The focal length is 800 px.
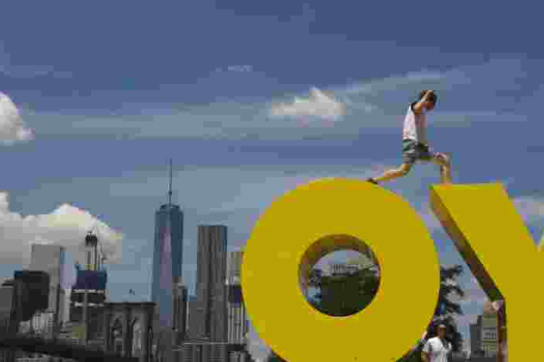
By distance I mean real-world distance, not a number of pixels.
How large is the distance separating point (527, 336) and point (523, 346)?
24cm

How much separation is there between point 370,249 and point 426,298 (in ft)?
5.31

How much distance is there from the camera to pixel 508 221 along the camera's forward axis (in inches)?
706

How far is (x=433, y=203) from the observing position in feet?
61.7

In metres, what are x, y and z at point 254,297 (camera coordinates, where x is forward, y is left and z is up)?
(18.10, 0.39, -2.63)

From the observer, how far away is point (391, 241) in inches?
704

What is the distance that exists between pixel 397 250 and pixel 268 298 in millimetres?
3097

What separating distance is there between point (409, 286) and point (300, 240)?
2.63m

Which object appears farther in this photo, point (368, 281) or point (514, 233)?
point (368, 281)

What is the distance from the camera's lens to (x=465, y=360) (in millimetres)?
16766

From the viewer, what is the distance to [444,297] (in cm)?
3618

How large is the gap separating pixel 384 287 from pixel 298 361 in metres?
2.51

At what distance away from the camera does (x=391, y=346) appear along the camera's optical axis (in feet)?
56.9

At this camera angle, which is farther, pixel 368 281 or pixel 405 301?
pixel 368 281

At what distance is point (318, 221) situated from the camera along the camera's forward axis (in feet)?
59.7

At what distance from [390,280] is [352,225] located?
4.88 feet

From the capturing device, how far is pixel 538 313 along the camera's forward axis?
58.0 ft

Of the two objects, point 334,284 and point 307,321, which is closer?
point 307,321

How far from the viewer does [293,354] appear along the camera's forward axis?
17.7 m

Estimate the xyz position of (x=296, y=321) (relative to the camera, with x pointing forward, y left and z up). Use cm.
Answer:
(1779, -54, -313)

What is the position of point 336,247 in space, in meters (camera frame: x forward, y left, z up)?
(19.32, -1.56, -1.61)
